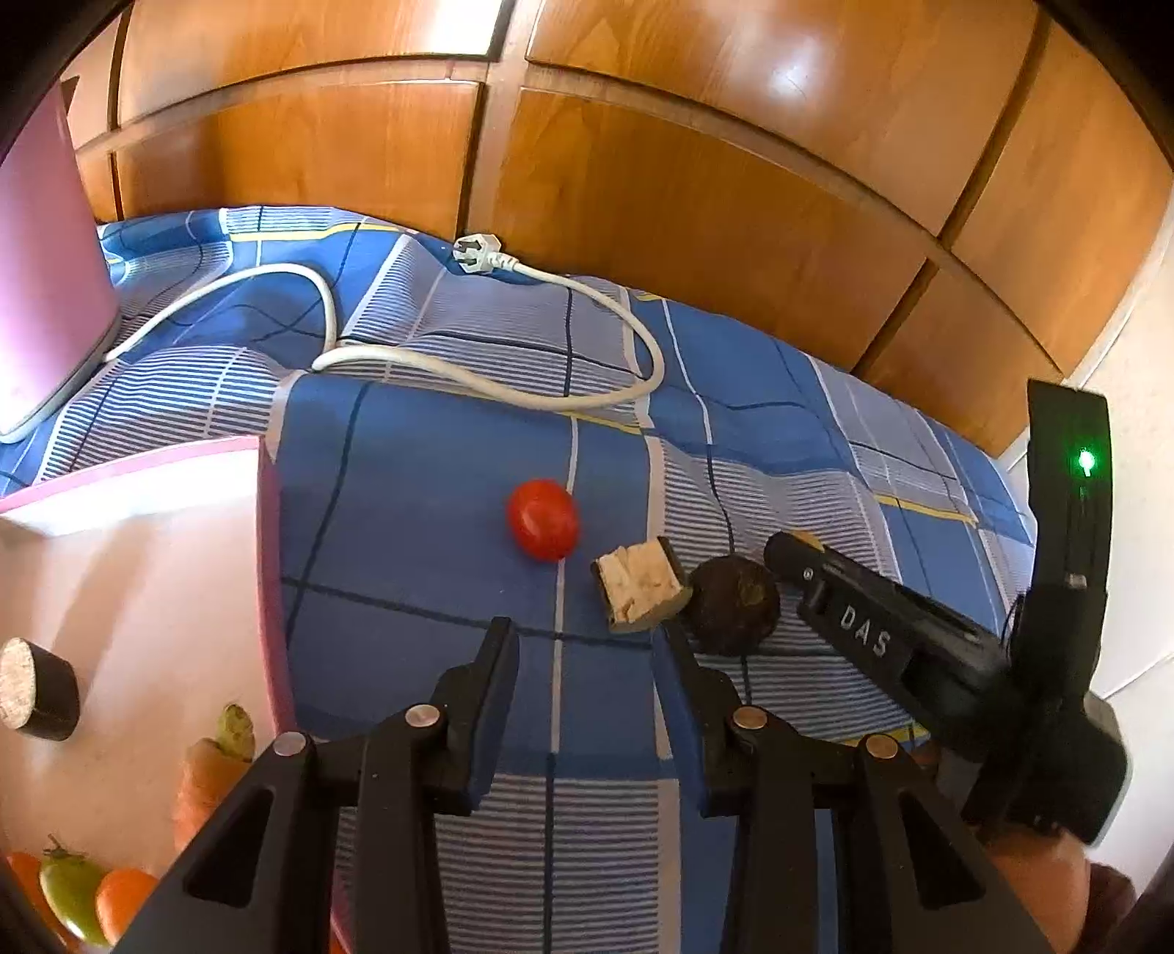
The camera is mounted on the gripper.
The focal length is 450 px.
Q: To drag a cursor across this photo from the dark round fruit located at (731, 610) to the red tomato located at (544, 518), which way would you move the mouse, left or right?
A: Left.
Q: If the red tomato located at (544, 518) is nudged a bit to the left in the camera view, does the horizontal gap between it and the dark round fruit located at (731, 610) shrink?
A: No.
